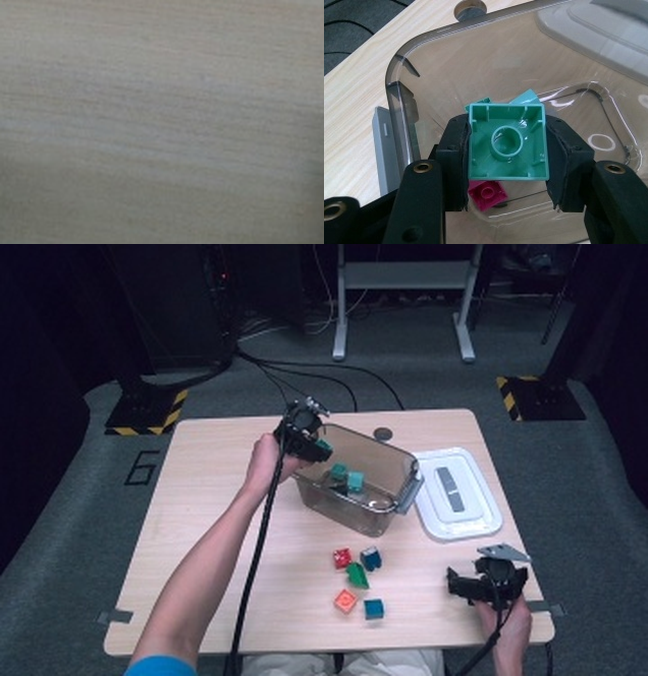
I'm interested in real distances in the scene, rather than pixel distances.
(1) how far apart point (59, 127) and point (131, 63)
Solution: About 2.5 centimetres apart.
(2) What distance is point (131, 63) from the camera at?
Solution: Estimated at 11.2 centimetres.
(3) How far back from the lens is point (158, 236)?
Solution: Its depth is about 9.6 centimetres.
(4) Is the camera more than 30 centimetres away from point (190, 12)?
Solution: Nope.
(5) If I'm looking through this camera, how far away is point (206, 144)?
Solution: 10.6 centimetres.
(6) What's the range from the camera to point (59, 127)?
Solution: It's about 10.3 centimetres away.
(7) Give me the range from the camera to point (182, 227).
Solution: That's 9.8 centimetres.
(8) Distance of point (220, 21) from camera < 20 centimetres?
Solution: Yep.
